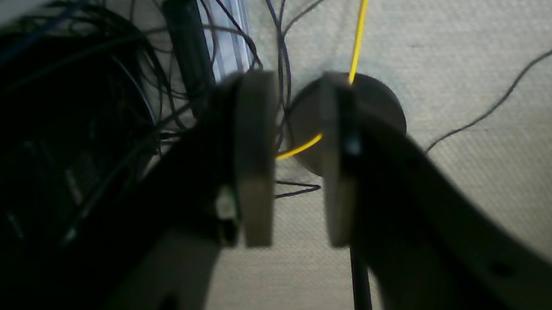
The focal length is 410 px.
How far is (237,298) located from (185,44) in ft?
2.34

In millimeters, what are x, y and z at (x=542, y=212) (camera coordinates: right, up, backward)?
(551, -118, -832)

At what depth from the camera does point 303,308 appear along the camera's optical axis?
3.611 feet

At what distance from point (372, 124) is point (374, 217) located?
21 mm

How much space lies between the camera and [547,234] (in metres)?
0.87

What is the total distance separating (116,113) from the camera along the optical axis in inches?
25.27

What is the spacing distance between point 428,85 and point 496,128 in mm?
161

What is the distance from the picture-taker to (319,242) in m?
0.94

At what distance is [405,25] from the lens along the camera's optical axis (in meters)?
0.61

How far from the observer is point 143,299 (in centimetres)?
6.5

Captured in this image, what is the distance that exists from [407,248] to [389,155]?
1.9 cm

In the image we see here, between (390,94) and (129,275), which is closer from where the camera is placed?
(129,275)

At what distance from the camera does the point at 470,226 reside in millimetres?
64

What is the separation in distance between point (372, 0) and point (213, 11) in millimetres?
238

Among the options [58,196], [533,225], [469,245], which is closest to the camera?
[469,245]

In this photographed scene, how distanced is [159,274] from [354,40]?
619 mm

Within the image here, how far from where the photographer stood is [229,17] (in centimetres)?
61.3

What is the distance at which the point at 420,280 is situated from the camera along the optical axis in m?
0.07

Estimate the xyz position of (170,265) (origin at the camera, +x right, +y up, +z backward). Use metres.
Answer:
(-0.018, -0.019, -0.073)

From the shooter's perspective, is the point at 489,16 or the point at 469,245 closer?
the point at 469,245

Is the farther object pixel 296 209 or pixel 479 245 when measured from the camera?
pixel 296 209

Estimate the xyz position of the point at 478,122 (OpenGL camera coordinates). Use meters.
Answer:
(0.361, 0.058, -0.713)

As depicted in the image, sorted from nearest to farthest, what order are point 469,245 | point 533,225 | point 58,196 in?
point 469,245, point 58,196, point 533,225
